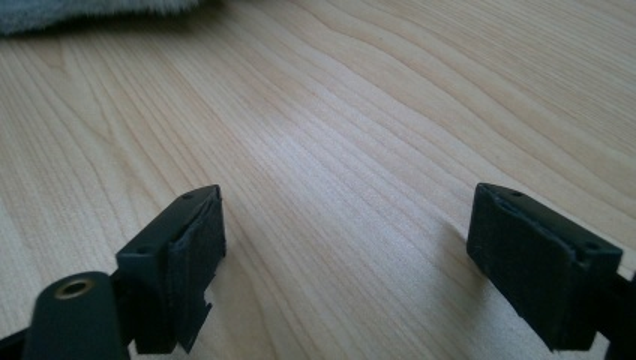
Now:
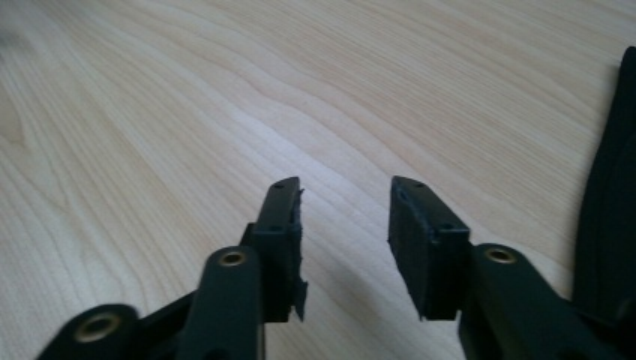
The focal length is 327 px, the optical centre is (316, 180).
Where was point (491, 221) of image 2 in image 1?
[620, 179]
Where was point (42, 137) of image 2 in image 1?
[84, 63]
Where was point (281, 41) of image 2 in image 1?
out of view
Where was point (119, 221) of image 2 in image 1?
[169, 155]
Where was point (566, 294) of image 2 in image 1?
out of view
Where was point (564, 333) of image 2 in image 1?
on the gripper
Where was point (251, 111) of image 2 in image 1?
[317, 45]
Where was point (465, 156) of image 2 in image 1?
[579, 105]
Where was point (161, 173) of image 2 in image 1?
[216, 106]
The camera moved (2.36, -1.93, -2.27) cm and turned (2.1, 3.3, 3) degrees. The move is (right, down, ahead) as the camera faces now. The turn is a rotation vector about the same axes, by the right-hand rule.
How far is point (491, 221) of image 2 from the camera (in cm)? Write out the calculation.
Same point in image 1: (620, 179)
Lens distortion: small
Without the rotation = (620, 179) rotated by (-2.1, -3.3, -3) degrees = (586, 176)
Parallax in x = 586 - 491 = 95 px
Pixels from centre = 586 - 316 = 270 px
Depth = (focal length × move right - pixels from centre × move ahead) / parallax = (327 × 2.36 - 270 × (-2.27)) / 95 = (771.72 - (-612.9)) / 95 = 1384.62 / 95 = 14.6 cm
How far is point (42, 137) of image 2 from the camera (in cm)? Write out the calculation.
Same point in image 1: (84, 63)
Lens distortion: small
Without the rotation = (84, 63) rotated by (-2.1, -3.3, -3) degrees = (52, 85)
Parallax in y = 85 - 137 = -52 px
Pixels from centre = 85 - 180 = -95 px
Depth = (focal length × move down - pixels from centre × move ahead) / parallax = (327 × (-1.93) - (-95) × (-2.27)) / (-52) = (-631.11 - 215.65) / (-52) = -846.76 / (-52) = 16.3 cm
